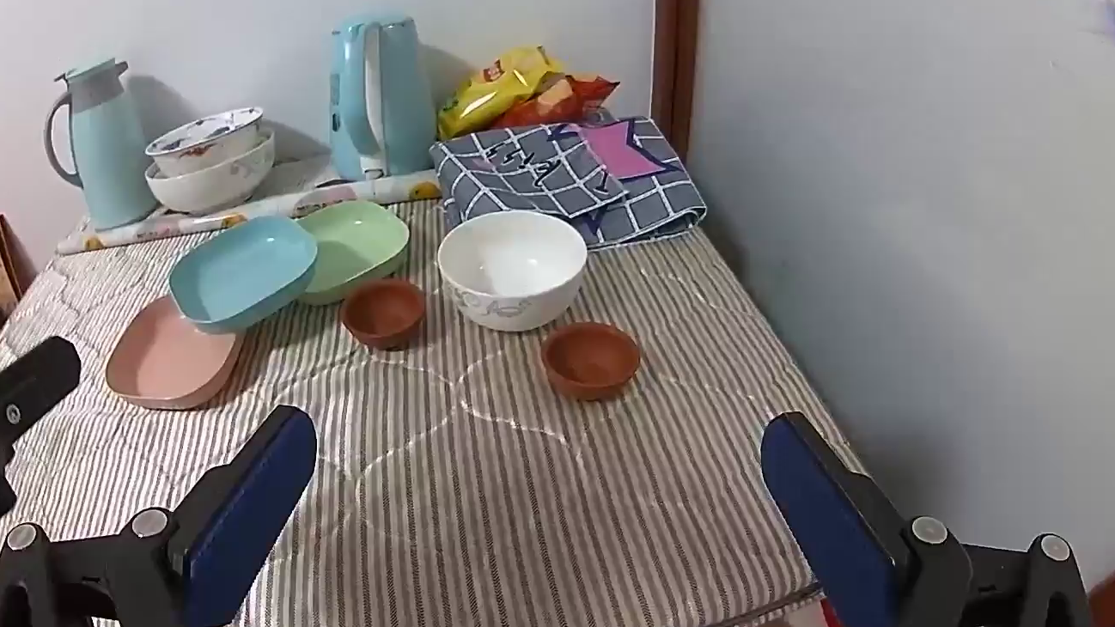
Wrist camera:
Q1. If the light blue thermos jug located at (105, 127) shifted slightly right in the frame, would the horizontal distance between the light blue thermos jug and the light blue electric kettle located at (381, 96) shrink?
A1. yes

Q2. Would moving the light blue electric kettle rightward in the camera view bring it horizontally closer to the light blue thermos jug?
A2. no

